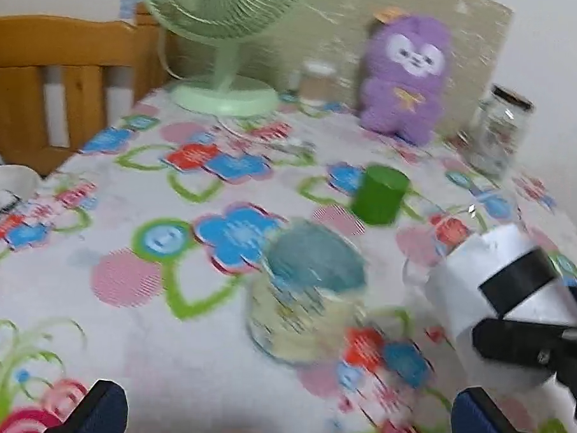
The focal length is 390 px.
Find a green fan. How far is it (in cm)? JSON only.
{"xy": [221, 0], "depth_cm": 38.5}
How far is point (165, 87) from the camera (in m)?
0.585
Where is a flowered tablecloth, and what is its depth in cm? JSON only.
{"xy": [155, 337], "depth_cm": 23.9}
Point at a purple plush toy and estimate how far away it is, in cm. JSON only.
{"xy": [404, 79], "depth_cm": 52.8}
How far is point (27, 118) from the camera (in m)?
0.680
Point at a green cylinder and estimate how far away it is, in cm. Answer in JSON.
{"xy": [379, 195], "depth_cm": 36.4}
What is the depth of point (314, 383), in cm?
23.6
